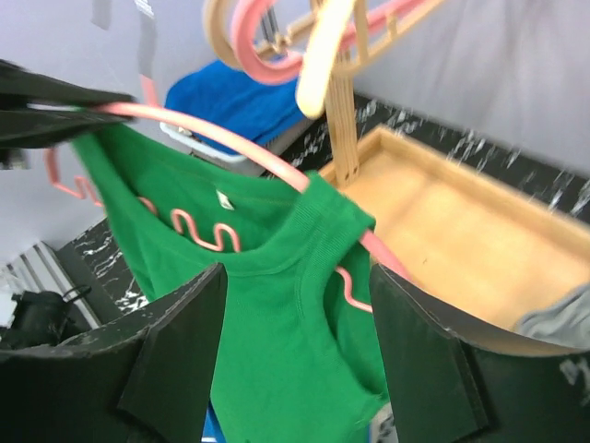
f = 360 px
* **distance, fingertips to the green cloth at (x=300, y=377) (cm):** 20
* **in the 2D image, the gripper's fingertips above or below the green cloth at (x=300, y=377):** above
